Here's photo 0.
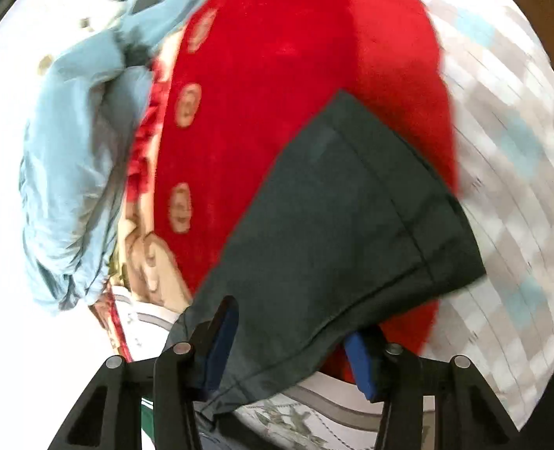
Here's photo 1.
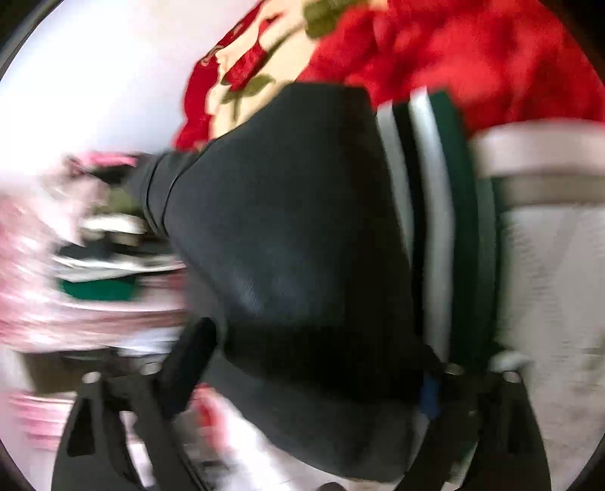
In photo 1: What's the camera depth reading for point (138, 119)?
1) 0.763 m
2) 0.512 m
1

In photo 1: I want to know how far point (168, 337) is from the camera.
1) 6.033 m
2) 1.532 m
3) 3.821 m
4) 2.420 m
2

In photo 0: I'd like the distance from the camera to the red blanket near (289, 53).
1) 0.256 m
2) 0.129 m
2

